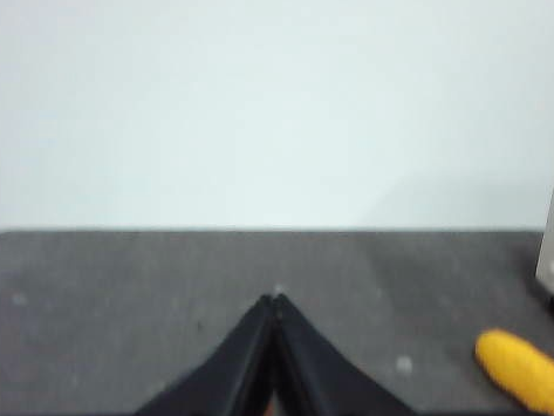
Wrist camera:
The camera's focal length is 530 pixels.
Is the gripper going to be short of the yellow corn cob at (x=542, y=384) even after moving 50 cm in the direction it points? no
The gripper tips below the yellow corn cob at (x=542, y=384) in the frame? no
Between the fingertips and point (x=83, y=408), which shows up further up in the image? the fingertips
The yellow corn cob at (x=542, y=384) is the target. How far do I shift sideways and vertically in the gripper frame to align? 21.9 cm to the right, 21.9 cm down
